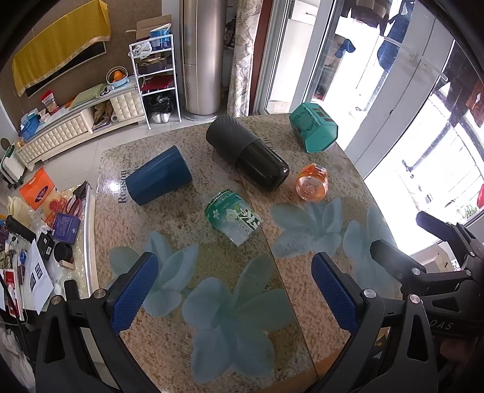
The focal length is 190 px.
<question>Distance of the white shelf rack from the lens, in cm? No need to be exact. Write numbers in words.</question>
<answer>ninety-seven centimetres</answer>
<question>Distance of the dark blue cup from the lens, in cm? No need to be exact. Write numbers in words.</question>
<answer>thirty centimetres</answer>
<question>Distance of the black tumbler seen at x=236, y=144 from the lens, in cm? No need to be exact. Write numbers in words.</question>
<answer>thirty-four centimetres</answer>
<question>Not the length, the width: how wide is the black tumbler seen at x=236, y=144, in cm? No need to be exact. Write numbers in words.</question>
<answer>seven centimetres</answer>
